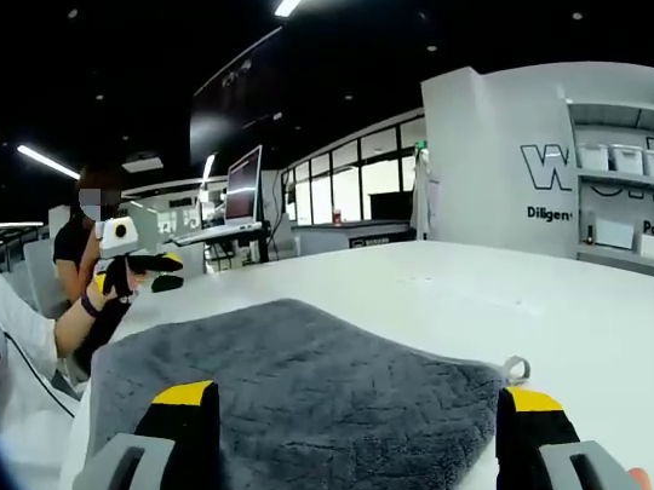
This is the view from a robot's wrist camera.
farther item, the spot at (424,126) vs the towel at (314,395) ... the spot at (424,126)
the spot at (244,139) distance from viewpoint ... 0.75 m
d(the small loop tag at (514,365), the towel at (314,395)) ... 0.18 m
